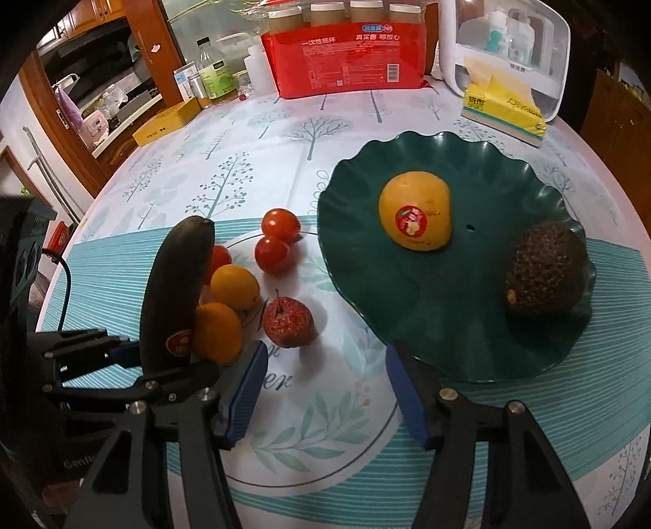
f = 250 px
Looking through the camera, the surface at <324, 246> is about 15.5 cm away.
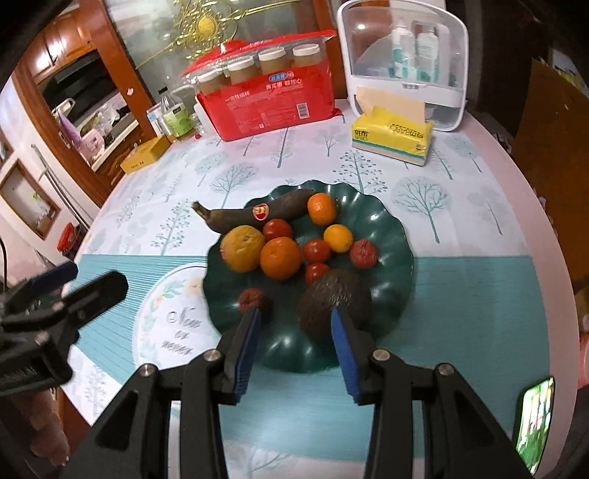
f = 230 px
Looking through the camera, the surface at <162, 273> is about 31.2 cm away.
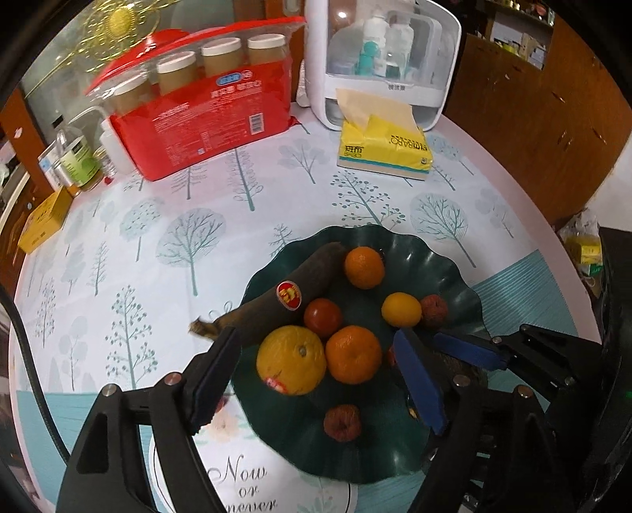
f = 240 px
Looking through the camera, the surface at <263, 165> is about 33.6 cm away.
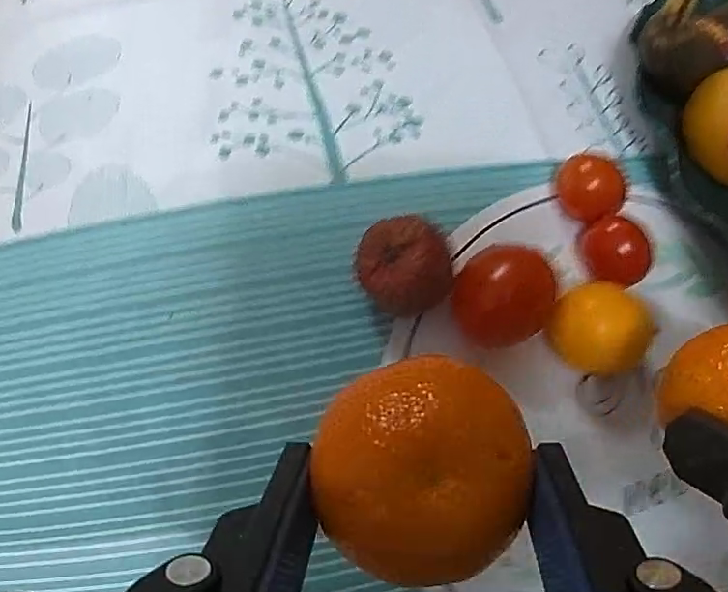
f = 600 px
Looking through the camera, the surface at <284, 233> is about 20.9 cm away.
